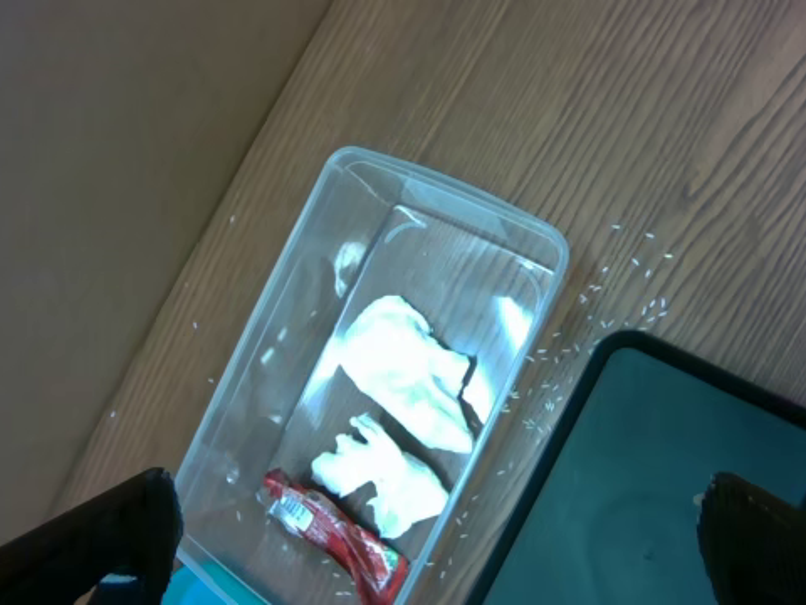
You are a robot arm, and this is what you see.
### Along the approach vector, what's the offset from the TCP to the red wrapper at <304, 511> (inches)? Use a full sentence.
The gripper's remaining advance to be level with the red wrapper at <304, 511> is 10.1 inches.

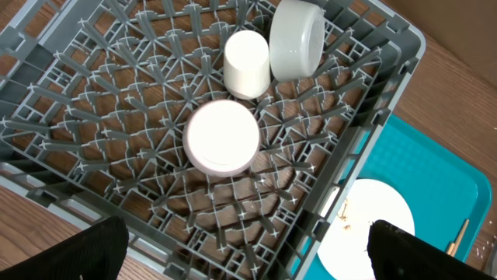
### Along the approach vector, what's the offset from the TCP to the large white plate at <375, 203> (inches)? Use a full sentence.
The gripper's remaining advance to be level with the large white plate at <375, 203> is 11.3 inches.

